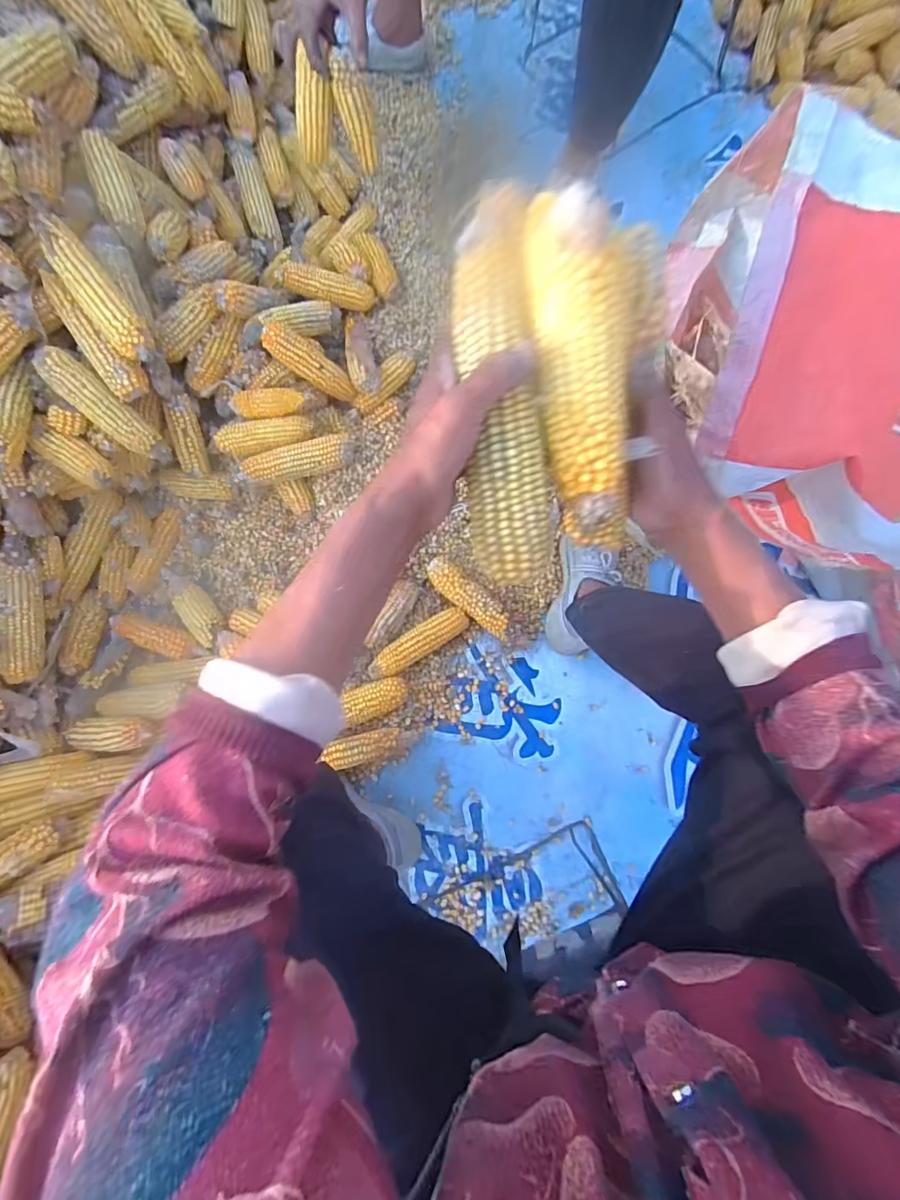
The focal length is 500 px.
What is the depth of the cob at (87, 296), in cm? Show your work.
Edge pixels: (35, 216), (146, 358)
Physical span ~ 21.5 cm
Apparent span = sqrt((146 - 35)**2 + (358 - 216)**2) = 180 px
Depth = focal length * physical span / apparent span = 500 * 21.5 / 180 = 59.7 cm
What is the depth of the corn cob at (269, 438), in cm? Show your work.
Edge pixels: (216, 448), (311, 418)
Physical span ~ 14.9 cm
Apparent span = sqrt((311 - 216)**2 + (448 - 418)**2) = 100 px
Depth = focal length * physical span / apparent span = 500 * 14.9 / 100 = 74.5 cm
